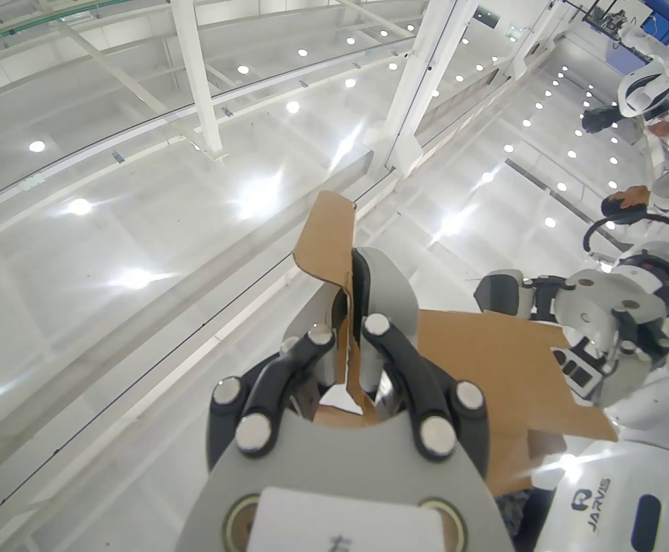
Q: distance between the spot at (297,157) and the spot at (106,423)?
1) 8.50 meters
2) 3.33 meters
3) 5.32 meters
3) 5.32 meters
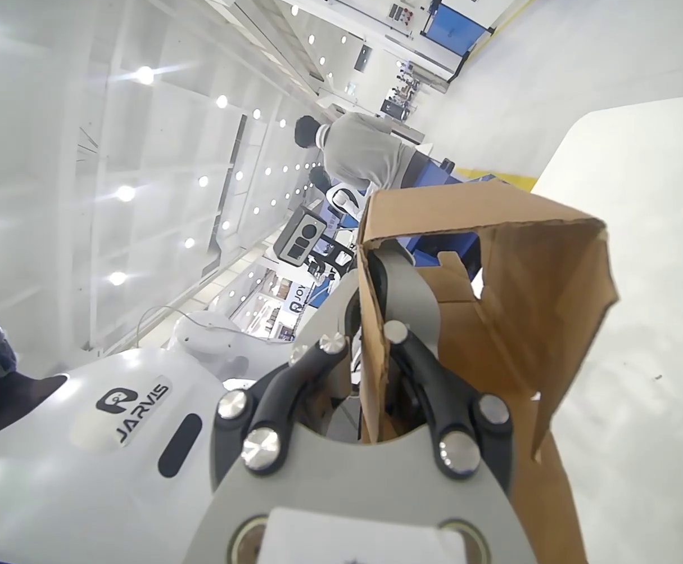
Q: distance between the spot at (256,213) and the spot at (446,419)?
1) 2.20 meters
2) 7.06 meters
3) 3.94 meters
2) 7.06 meters
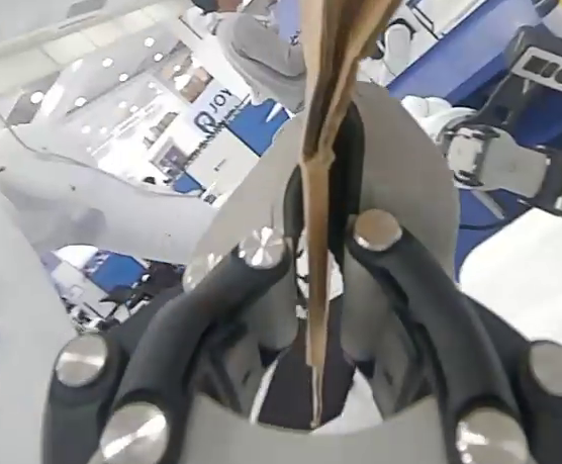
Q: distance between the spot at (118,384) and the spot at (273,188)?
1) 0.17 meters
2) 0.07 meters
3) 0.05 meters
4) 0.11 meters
3) 0.05 meters
